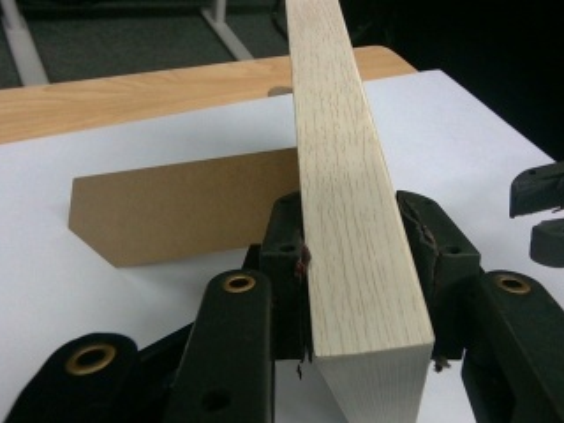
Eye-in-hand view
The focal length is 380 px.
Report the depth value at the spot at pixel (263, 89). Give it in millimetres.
Depth: 457 mm.
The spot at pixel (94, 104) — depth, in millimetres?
383 mm, roughly.
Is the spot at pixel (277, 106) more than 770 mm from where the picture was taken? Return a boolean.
False
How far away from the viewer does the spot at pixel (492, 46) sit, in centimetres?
Depth: 107.1 cm.
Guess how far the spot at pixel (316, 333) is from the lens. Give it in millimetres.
The depth is 66 mm.
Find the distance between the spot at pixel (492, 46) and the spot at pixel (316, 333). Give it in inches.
About 50.5 in, straight-line.
